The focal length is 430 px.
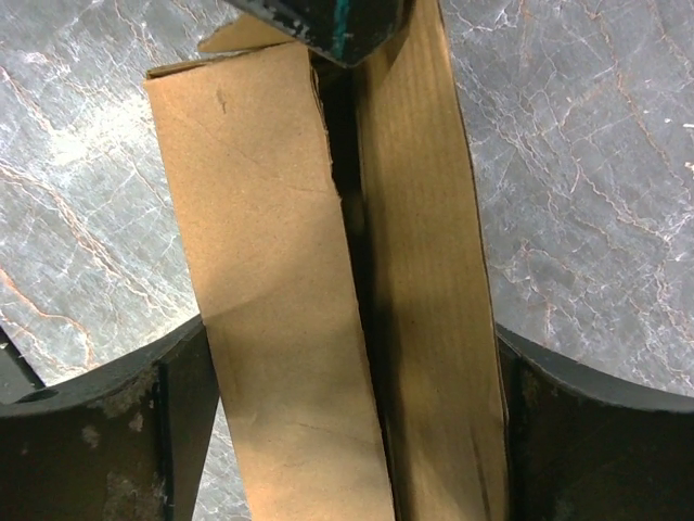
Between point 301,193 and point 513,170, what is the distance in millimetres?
144

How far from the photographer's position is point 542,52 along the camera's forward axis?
0.20 m

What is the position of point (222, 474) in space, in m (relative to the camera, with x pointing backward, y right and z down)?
(-0.235, -0.068, 0.119)

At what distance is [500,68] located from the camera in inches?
7.81

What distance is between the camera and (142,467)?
0.08 metres

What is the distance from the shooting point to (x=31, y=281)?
0.667 ft

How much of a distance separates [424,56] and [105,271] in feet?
0.62

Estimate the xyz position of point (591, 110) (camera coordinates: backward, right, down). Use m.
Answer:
(-0.206, 0.121, -0.074)

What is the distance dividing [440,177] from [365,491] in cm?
9.7

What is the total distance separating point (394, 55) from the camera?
3.20 inches

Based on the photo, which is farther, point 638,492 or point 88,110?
point 88,110

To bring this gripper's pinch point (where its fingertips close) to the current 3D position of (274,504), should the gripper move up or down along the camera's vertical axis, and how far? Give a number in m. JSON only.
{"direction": "down", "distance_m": 0.057}

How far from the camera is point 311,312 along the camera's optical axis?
0.11m

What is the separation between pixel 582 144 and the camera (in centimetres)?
21.0

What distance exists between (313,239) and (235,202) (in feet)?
0.07

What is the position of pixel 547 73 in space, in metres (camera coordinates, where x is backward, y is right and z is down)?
(-0.200, 0.096, -0.090)

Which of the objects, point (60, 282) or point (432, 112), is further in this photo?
point (60, 282)

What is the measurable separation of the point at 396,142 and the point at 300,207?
0.03m

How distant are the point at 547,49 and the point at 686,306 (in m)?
0.16

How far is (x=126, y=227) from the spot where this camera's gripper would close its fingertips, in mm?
120

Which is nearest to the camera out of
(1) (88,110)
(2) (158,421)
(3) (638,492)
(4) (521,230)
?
(3) (638,492)

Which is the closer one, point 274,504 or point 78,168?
point 274,504

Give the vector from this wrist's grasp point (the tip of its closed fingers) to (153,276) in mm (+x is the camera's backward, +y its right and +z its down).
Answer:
(-58, -92, -11)

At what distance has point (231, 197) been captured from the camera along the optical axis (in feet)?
0.35

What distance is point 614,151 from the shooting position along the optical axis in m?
0.21

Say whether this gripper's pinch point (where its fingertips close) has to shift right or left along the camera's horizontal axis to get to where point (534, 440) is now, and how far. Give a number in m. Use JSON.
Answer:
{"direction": "right", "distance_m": 0.041}

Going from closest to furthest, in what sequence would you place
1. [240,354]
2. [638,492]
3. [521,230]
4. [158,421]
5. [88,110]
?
[638,492]
[158,421]
[240,354]
[88,110]
[521,230]
